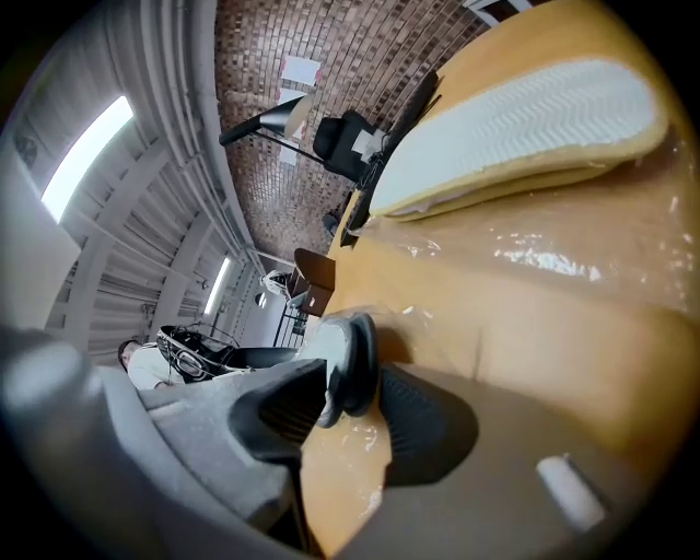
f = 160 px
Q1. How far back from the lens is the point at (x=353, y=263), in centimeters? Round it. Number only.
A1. 32

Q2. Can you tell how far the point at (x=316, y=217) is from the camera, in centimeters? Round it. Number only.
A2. 259

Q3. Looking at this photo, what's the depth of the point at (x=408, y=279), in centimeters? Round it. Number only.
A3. 14

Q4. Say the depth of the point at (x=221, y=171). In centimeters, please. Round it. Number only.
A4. 182

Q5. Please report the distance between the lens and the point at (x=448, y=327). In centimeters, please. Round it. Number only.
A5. 9

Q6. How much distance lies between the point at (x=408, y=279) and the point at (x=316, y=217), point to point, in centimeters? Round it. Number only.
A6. 273

